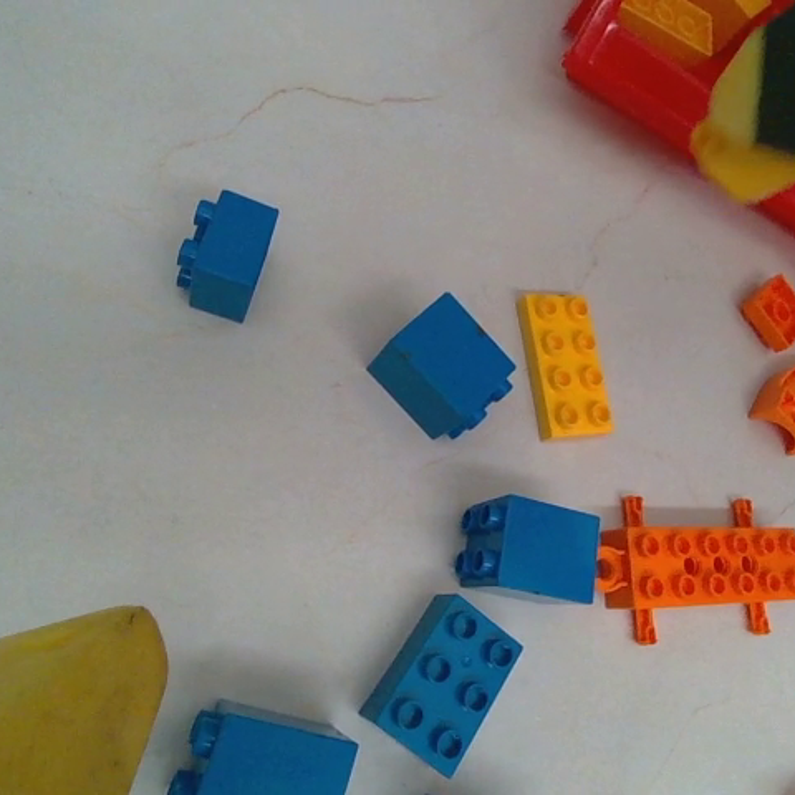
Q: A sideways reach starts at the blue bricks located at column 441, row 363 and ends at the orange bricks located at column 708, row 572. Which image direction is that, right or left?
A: right
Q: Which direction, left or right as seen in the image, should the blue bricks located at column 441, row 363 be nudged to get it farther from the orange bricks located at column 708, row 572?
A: left
